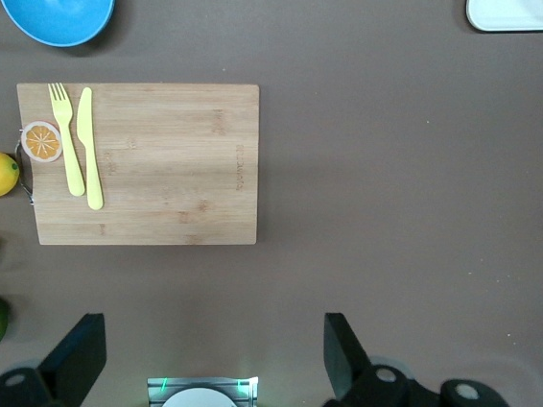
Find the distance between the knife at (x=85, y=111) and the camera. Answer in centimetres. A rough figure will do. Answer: 51cm.
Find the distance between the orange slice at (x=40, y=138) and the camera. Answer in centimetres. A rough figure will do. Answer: 51cm.
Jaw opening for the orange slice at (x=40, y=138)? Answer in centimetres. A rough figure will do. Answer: 6cm.
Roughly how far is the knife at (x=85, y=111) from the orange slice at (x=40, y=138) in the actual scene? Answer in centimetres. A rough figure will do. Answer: 8cm.
